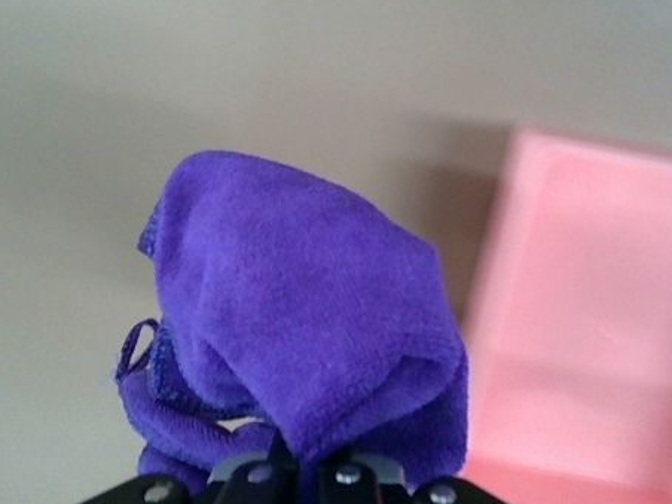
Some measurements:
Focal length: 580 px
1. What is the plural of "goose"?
The plural of "goose" is "geese".
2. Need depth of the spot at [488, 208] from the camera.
around 17.1 in
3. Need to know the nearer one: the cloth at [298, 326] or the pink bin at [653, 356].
the cloth
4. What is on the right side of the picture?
It is a pink plastic-looking bin.
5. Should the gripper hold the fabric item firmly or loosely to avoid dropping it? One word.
Firmly
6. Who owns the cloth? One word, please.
Unknown
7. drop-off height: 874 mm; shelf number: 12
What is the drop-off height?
The drop-off height is 874 mm.
